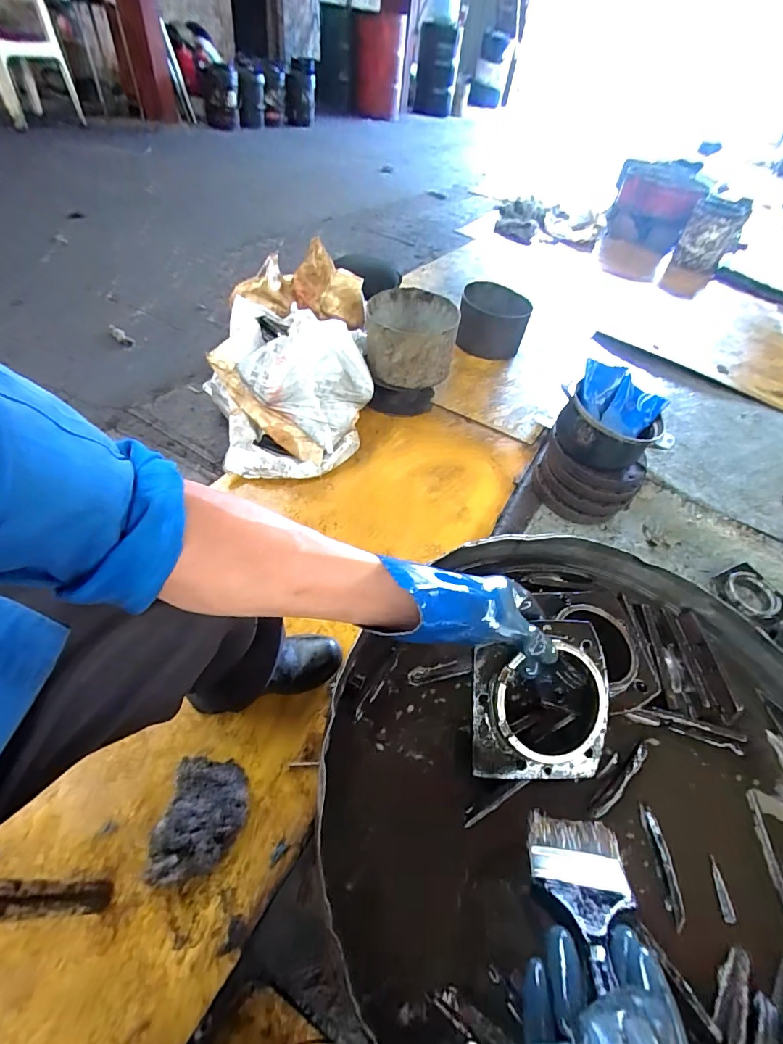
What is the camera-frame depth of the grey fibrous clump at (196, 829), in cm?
69.7
